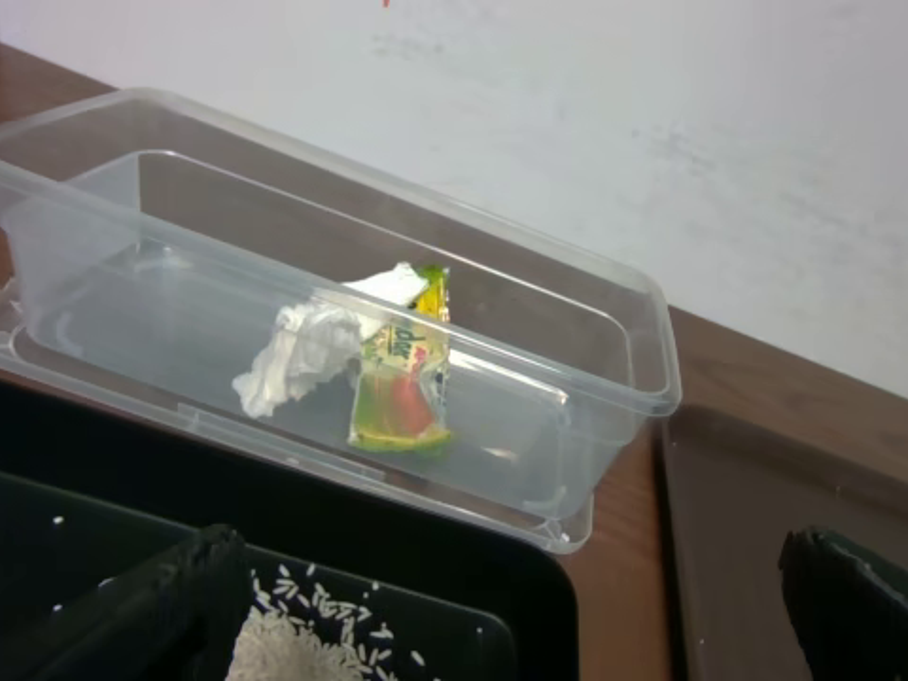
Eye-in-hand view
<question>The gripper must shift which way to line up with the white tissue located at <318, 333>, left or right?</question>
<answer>left</answer>
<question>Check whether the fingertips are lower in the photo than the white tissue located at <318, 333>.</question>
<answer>yes</answer>
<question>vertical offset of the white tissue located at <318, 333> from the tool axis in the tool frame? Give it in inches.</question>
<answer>1.6 in down</answer>
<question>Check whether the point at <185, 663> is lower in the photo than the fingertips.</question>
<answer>yes</answer>
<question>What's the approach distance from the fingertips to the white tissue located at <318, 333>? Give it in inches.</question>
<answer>6.6 in</answer>
